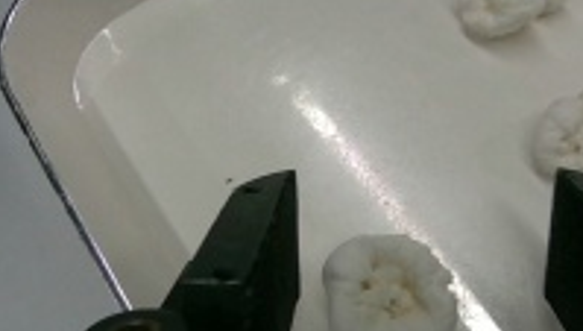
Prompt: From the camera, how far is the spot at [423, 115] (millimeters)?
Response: Roughly 132 millimeters.

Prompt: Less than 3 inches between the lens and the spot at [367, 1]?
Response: No

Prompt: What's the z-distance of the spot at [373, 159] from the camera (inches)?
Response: Maybe 5.1 inches.

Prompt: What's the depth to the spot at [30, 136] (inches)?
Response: Approximately 5.2 inches.

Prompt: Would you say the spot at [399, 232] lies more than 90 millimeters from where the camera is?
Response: Yes

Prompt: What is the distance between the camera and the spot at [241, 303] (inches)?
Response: Its depth is about 2.7 inches.

